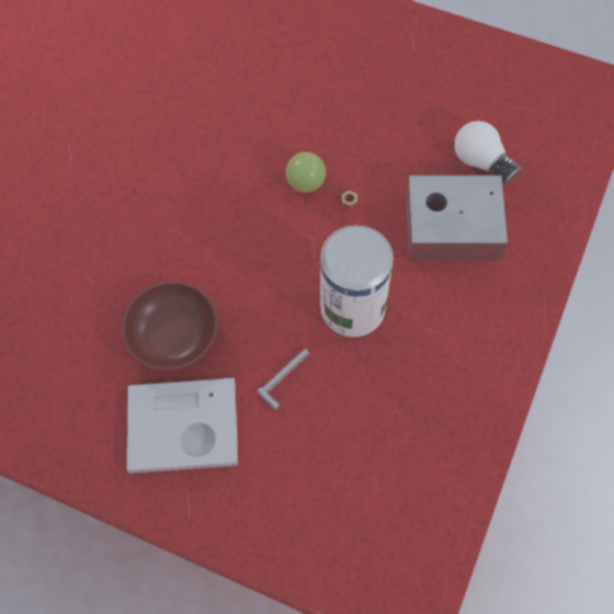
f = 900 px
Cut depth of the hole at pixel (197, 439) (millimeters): 10 millimetres
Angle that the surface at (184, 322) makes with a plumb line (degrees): 90°
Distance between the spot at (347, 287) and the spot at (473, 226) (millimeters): 185 millimetres
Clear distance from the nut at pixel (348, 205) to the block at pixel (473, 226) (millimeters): 54 millimetres
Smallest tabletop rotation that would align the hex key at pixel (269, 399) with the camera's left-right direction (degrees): 44°
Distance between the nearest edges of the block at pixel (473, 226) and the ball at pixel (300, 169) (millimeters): 89 millimetres
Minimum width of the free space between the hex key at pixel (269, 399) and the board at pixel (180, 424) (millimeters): 22 millimetres
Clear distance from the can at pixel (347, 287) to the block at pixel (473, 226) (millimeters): 48 millimetres
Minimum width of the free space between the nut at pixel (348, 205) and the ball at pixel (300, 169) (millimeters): 25 millimetres
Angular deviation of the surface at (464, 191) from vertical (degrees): 90°
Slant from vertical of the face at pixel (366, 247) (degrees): 90°
